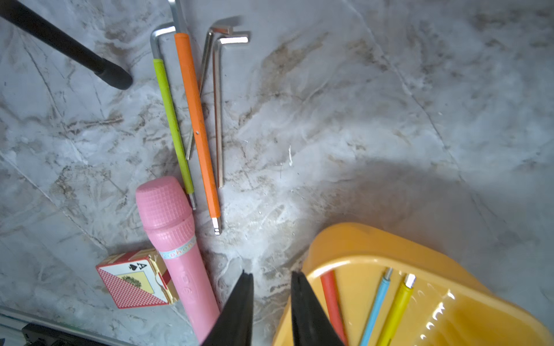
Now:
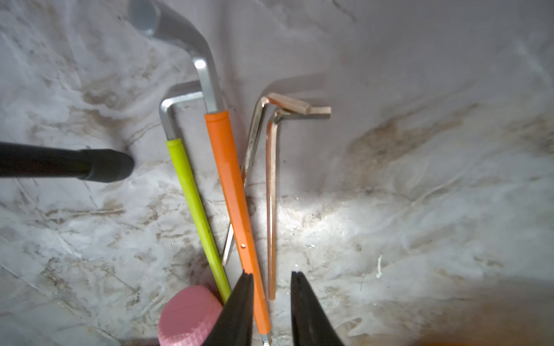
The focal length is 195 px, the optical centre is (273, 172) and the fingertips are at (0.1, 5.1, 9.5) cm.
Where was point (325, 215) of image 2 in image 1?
[252, 115]
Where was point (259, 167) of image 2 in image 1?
[210, 80]
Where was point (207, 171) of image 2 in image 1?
[178, 85]
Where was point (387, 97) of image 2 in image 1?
[279, 29]
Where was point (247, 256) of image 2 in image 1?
[201, 142]
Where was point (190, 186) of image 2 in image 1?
[167, 96]
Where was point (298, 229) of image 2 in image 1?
[236, 127]
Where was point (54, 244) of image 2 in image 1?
[69, 153]
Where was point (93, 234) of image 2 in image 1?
[99, 142]
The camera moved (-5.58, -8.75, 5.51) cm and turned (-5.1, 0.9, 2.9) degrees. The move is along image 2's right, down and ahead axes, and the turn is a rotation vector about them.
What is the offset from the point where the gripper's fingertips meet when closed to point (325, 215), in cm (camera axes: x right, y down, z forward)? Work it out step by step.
Match in image 1: (252, 115)
Lens distortion: small
Without the rotation = (252, 115) rotated by (5.1, -0.9, -2.9) degrees = (245, 97)
Parallax in y = 97 - 215 = -118 px
Pixels from centre = 97 - 172 = -75 px
Depth = (focal length × move down - pixels from centre × move ahead) / parallax = (195 × (-8.75) - (-75) × 5.51) / (-118) = (-1706.25 - (-413.25)) / (-118) = -1293 / (-118) = 11.0 cm
Right of the camera = (x - centre x) × depth / focal length = (325 - 273) × 11.0 / 195 = 2.9 cm
Down from the camera = (y - centre y) × depth / focal length = (215 - 172) × 11.0 / 195 = 2.4 cm
Offset = (right, down, depth) - fingertips = (2.9, 2.4, 11.0) - (0.1, 5.1, 9.5) = (2.8, -2.7, 1.5) cm
Between the fingers? no
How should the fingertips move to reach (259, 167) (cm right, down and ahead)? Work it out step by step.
Match in image 1: (210, 80)
Lens distortion: small
Without the rotation = (210, 80) rotated by (5.1, -0.9, -2.9) degrees = (198, 61)
Parallax in y = 61 - 167 = -106 px
Pixels from centre = 61 - 172 = -111 px
Depth = (focal length × move down - pixels from centre × move ahead) / parallax = (195 × (-8.75) - (-111) × 5.51) / (-106) = (-1706.25 - (-611.61)) / (-106) = -1094.64 / (-106) = 10.3 cm
Right of the camera = (x - centre x) × depth / focal length = (259 - 273) × 10.3 / 195 = -0.7 cm
Down from the camera = (y - centre y) × depth / focal length = (167 - 172) × 10.3 / 195 = -0.3 cm
Offset = (right, down, depth) - fingertips = (-0.7, -0.3, 10.3) - (0.1, 5.1, 9.5) = (-0.8, -5.4, 0.8) cm
Between the fingers? no
